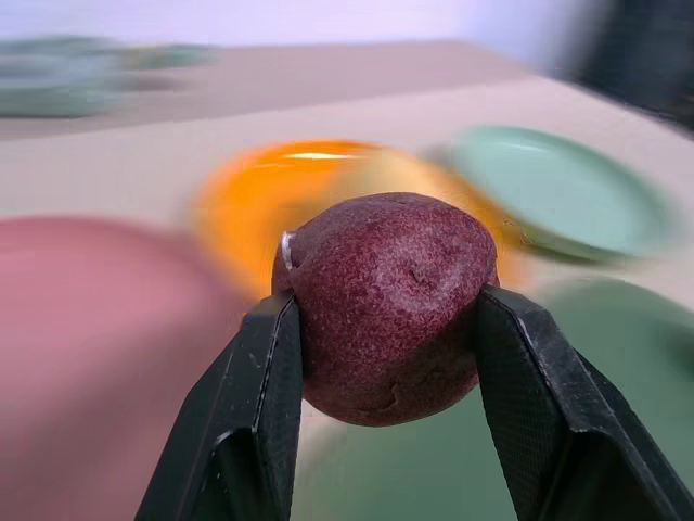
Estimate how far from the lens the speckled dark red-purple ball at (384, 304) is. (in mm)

87mm

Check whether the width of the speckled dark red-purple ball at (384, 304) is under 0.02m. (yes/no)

no

